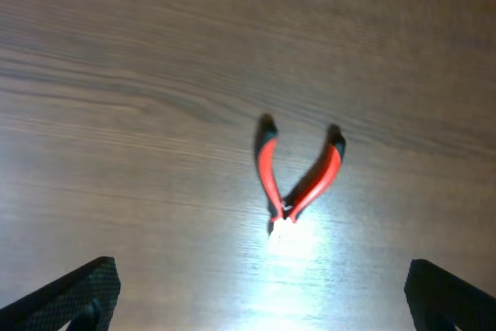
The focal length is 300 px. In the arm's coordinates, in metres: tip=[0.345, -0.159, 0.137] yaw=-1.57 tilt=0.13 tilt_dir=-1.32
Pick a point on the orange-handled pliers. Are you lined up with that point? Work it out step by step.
Orange-handled pliers: at (286, 212)
Where the gripper would land: (238, 136)
Error right in the image ≈ 0.039 m
Error up in the image ≈ -0.068 m
Image right, in the arm's axes = (cos(yaw), sin(yaw)) = (cos(-1.57), sin(-1.57)) = (0.001, -1.000)
Image up, in the arm's axes = (-sin(yaw), cos(yaw)) = (1.000, 0.001)
Move = error right × image right + error up × image up = 0.039 × (0.001, -1.000) + (-0.068) × (1.000, 0.001) = (-0.068, -0.039) m
Target = tip + move = (0.345, -0.159) + (-0.068, -0.039) = (0.277, -0.198) m
Length of the move = √((-0.068)² + (-0.039)²) = 0.078 m
Lined up (within 0.02 m)? 0.078 ≥ 0.02, so no
